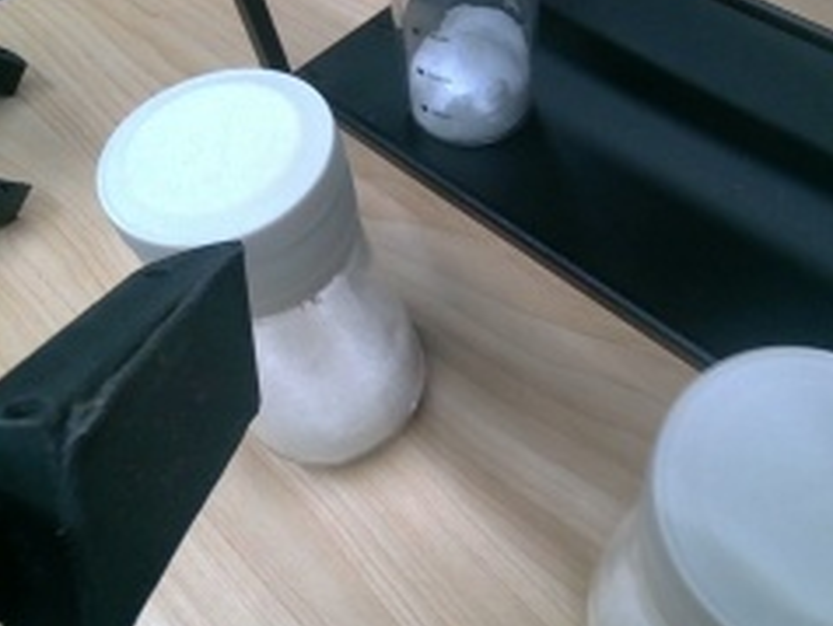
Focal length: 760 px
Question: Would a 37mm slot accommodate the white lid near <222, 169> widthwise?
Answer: no

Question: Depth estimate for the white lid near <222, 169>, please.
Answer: approximately 17.2cm

